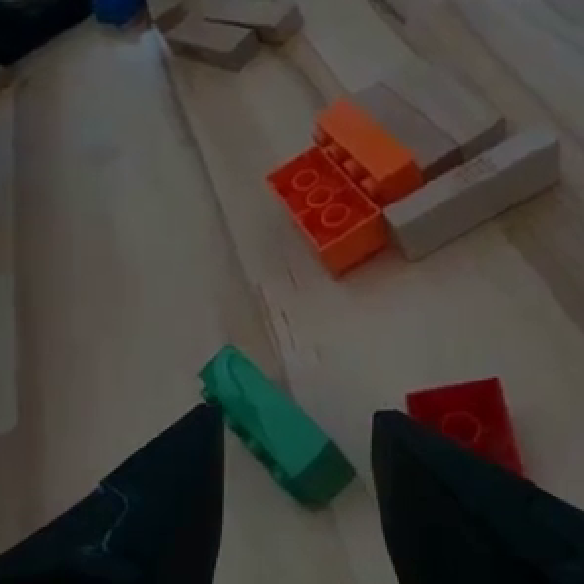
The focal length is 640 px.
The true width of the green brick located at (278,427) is 25 mm.
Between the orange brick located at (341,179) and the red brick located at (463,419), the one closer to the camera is the red brick.
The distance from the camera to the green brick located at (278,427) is 227 mm.
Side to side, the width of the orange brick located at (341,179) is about 31 mm.
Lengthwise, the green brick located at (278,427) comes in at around 69 mm.
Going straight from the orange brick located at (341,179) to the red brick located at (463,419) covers 137 mm.
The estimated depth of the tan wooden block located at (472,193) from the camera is 268 mm.
